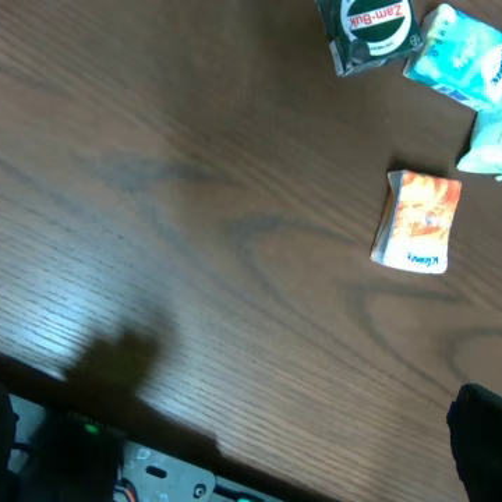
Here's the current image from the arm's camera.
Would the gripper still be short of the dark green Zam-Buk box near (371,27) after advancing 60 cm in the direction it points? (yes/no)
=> no
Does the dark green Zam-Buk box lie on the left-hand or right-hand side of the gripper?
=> right
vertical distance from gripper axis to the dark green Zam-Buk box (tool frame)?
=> up: 7.5 cm
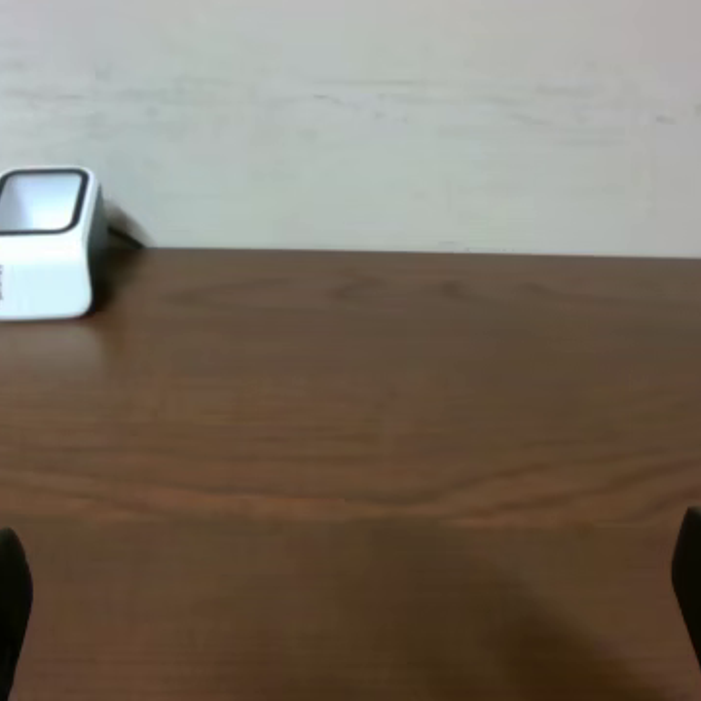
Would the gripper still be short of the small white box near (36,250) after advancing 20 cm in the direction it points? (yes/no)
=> yes
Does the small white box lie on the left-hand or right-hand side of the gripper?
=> left
